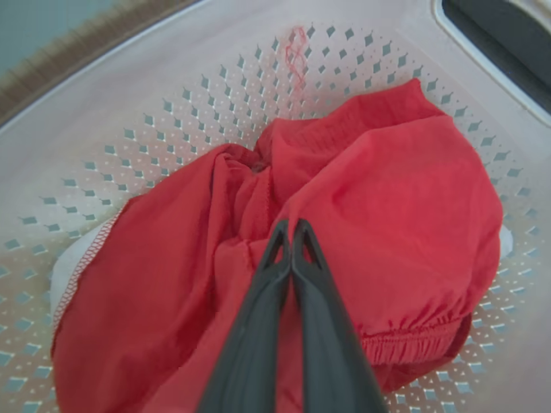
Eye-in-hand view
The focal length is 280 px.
Is the basket seen at (94, 114) or the spot at pixel (130, 140) the nearer one?
basket seen at (94, 114)
Is the spot at pixel (36, 288) or the spot at pixel (305, 142) the nearer one?
spot at pixel (36, 288)
Is the spot at pixel (326, 91) or the spot at pixel (248, 14) the nearer one?
spot at pixel (248, 14)
Is the spot at pixel (336, 85) or the spot at pixel (232, 48) the nearer one?
spot at pixel (232, 48)
Work out how far the spot at pixel (336, 85) is from the basket seen at (94, 114). Use cm. Number only.
16.6
